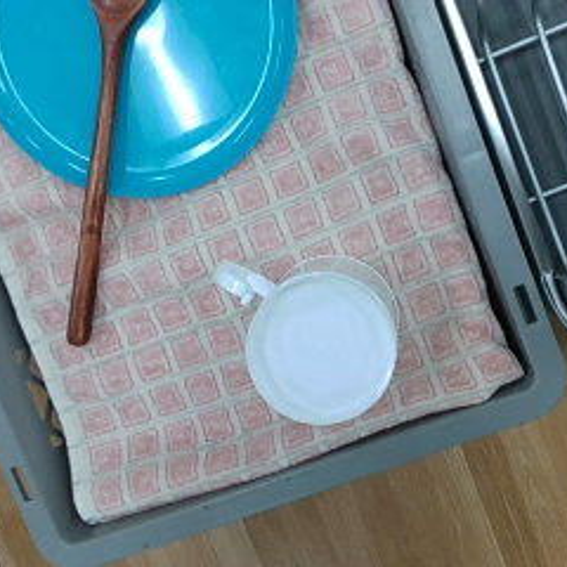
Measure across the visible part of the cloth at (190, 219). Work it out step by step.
Actual size ~ 24.8 cm
Opposite edges: (9, 286), (430, 133)
Size in the image = sqrt((430 - 9)**2 + (286 - 133)**2) = 448 px
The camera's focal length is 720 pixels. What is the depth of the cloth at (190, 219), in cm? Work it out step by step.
Distance = focal length * actual size / size in the image = 720 * 24.8 / 448 = 39.9 cm
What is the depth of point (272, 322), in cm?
31.6
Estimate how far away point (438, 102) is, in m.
0.345
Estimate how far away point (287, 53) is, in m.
0.362
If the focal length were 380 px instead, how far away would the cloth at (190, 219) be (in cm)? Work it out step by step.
Distance = focal length * actual size / size in the image = 380 * 24.8 / 448 = 21.0 cm
